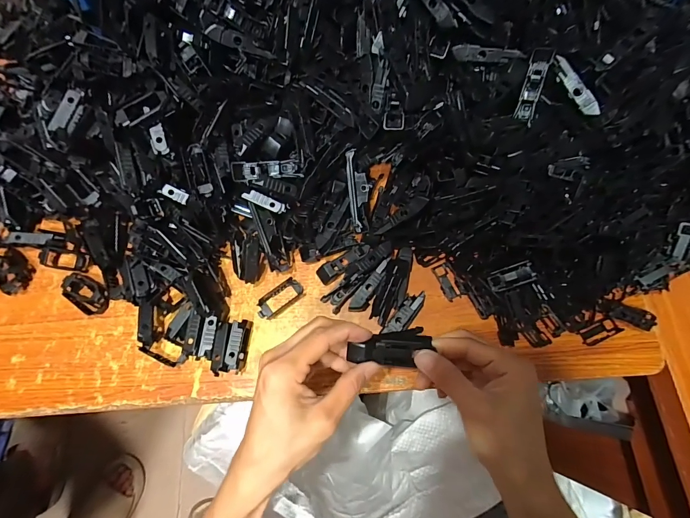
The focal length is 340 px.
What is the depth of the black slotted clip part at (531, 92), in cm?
32.8
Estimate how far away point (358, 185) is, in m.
0.346
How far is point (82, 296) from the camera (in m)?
0.355
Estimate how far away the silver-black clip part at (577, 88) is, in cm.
31.7
